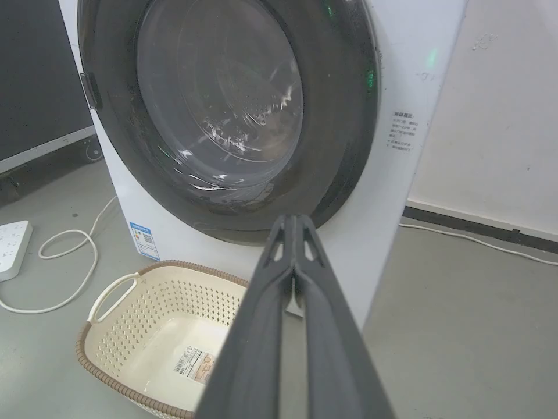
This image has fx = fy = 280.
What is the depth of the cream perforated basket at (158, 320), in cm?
48.0
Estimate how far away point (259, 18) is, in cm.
36.6
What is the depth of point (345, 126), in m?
0.330
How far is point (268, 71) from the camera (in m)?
0.408
